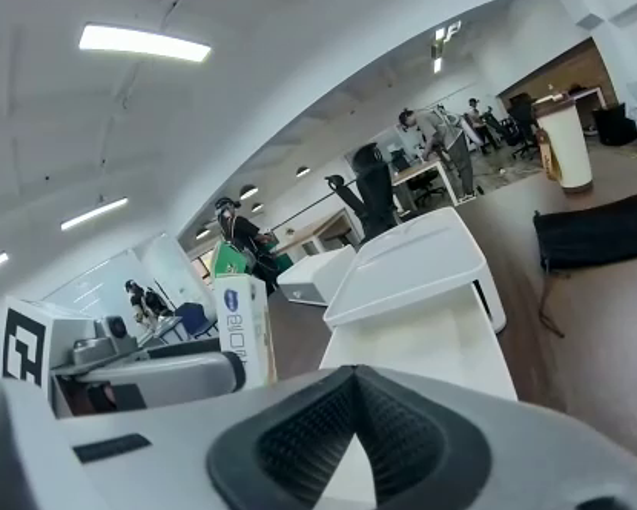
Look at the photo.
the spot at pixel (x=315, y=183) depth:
4223 mm
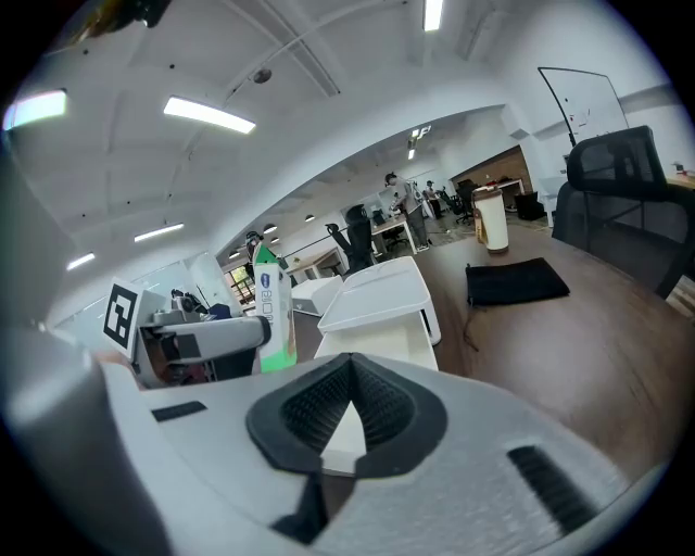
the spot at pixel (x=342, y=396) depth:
88 mm
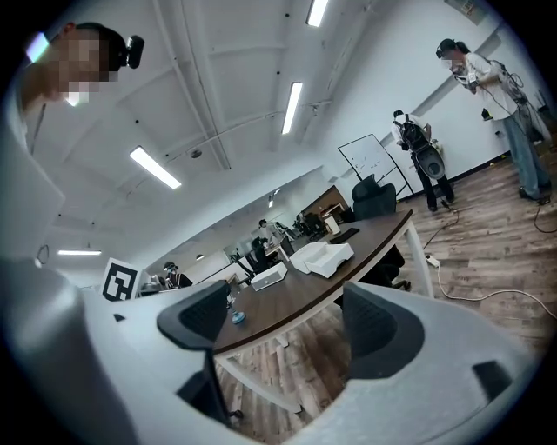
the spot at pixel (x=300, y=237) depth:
4646 mm
